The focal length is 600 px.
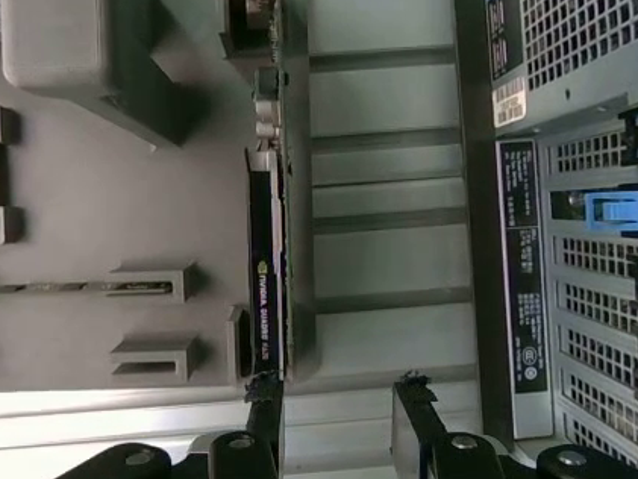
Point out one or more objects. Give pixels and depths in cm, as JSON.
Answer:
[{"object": "gpu", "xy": [265, 264], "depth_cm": 21.7}]

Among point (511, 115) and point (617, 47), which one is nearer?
point (617, 47)

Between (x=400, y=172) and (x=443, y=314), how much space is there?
74mm

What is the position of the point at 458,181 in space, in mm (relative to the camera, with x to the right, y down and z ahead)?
(69, -29, 298)

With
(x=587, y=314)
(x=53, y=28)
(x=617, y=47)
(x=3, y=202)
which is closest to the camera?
(x=53, y=28)

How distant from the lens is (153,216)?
28.8 cm

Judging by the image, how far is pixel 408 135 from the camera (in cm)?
29.6

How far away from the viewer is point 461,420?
30.3 centimetres

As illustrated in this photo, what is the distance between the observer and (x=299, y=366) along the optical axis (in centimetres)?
29.8

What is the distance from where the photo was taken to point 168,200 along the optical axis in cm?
28.8

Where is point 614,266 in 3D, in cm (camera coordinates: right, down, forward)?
(11.0, 1.0, 22.4)

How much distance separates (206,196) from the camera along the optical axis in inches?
11.35

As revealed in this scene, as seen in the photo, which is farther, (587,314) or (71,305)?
(71,305)

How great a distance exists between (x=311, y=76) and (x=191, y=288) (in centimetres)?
11.9

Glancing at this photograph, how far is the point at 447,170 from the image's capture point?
29.7 centimetres

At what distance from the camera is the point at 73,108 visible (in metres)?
0.284

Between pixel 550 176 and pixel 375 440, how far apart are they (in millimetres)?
154

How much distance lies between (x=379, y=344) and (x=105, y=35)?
0.204 m
